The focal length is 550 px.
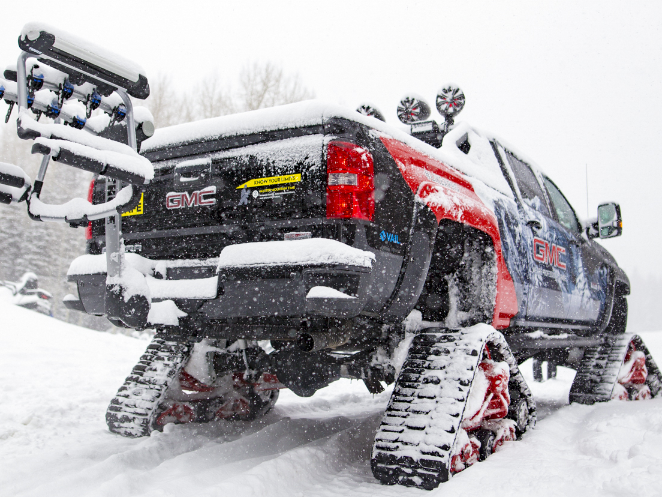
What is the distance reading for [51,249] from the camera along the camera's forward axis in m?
27.8

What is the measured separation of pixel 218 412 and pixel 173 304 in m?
1.66

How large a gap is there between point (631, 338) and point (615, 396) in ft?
2.75

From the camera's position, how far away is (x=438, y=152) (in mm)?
3419

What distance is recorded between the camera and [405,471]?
2.64m

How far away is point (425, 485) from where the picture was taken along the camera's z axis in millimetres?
2589

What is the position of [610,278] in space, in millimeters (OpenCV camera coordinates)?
(2999, 321, 6036)

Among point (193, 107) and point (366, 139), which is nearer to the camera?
point (366, 139)

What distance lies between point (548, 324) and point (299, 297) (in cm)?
288

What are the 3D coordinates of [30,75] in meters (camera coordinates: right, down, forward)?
(-1.23, -0.71, 2.27)

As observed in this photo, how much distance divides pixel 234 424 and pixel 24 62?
287 cm

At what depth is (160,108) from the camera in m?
20.2

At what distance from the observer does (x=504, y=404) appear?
3.32m

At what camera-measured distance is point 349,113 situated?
8.98 feet

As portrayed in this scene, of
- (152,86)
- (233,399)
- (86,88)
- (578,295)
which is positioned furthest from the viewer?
(152,86)

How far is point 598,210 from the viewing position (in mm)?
5572

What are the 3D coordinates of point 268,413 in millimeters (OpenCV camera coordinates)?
(-528, 1387, 4629)

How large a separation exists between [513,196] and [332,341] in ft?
7.22

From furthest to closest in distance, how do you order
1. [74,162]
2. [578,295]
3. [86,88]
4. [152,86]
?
1. [152,86]
2. [578,295]
3. [86,88]
4. [74,162]

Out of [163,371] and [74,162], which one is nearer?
[74,162]

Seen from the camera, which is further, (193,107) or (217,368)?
(193,107)

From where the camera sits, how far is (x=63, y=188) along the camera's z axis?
88.3 feet

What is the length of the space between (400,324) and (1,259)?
1110 inches
